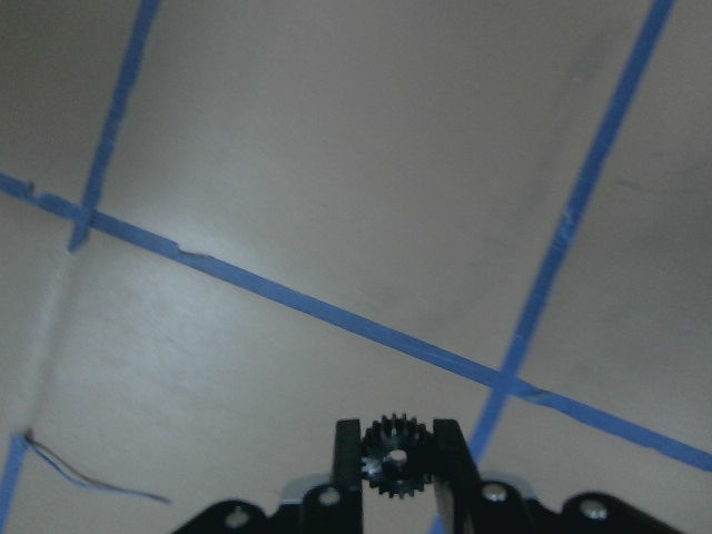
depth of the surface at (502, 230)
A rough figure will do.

27 centimeters

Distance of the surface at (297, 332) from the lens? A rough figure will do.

29 centimeters

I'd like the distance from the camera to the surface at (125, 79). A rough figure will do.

28 centimeters

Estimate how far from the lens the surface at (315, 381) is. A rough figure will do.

29 centimeters

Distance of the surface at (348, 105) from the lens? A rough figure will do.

27 centimeters

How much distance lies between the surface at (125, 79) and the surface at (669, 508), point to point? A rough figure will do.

38 centimeters

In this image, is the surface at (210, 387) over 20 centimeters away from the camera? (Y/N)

Y

